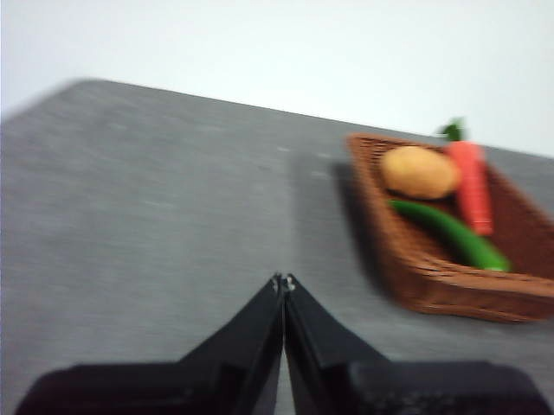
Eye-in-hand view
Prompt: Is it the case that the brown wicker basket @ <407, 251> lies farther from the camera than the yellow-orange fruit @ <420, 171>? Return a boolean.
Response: false

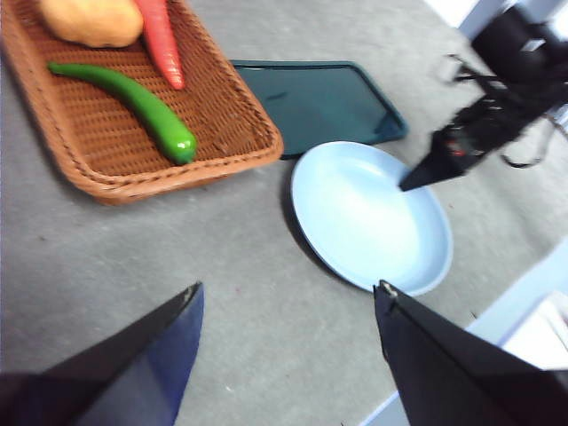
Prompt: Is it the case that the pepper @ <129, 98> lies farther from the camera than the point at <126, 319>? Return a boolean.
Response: true

